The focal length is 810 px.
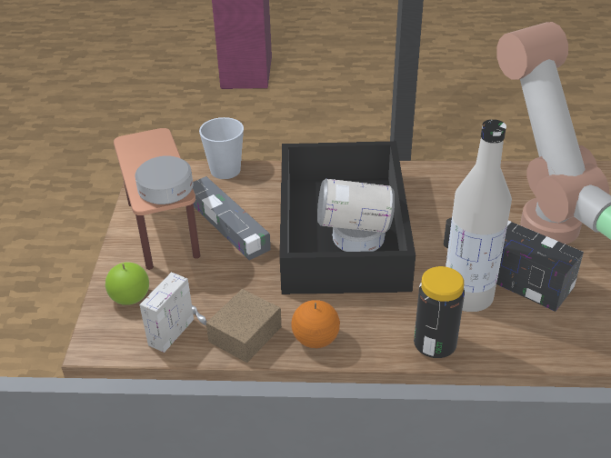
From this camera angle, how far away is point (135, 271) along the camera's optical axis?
1203mm

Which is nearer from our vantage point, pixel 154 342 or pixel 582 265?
pixel 154 342

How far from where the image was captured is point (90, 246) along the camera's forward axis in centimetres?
278.3

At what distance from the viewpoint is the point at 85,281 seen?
8.696 ft

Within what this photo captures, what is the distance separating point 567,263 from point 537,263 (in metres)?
0.042

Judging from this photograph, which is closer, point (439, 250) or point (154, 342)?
point (154, 342)

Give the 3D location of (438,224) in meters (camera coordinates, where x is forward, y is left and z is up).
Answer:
(1.362, -0.223, 0.007)

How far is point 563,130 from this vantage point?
1221 mm

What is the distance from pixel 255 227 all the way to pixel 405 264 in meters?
0.256

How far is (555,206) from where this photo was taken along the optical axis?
1229mm

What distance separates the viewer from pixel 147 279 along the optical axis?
1.218m

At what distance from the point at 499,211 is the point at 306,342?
317 mm

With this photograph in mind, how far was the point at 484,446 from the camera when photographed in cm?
90.2

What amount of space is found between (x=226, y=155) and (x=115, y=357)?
443mm

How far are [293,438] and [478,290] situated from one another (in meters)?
0.408

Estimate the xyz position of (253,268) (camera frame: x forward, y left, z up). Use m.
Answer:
(1.287, 0.083, -0.063)

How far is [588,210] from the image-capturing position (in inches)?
46.92

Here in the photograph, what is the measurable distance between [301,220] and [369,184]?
0.539 feet

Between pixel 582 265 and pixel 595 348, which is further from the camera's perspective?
pixel 582 265

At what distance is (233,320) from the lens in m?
1.144

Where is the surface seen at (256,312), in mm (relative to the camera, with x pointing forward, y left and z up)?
(1155, 70, -119)
